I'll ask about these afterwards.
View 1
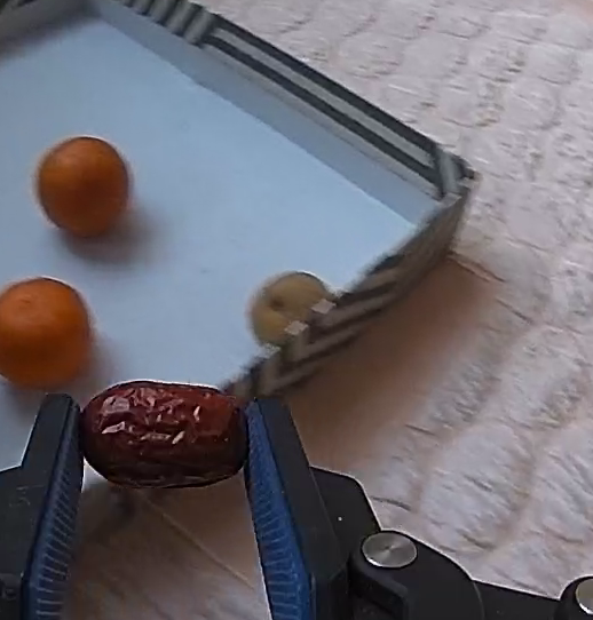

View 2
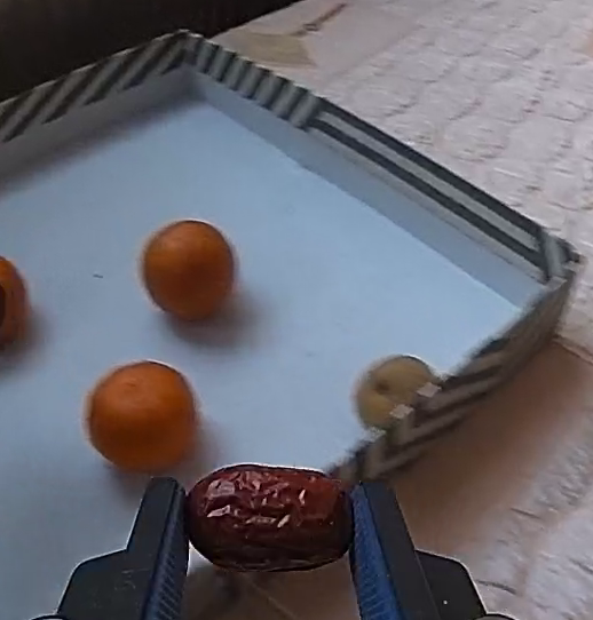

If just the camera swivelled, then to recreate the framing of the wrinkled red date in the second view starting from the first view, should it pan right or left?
left
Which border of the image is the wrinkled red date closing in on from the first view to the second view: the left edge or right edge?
right edge
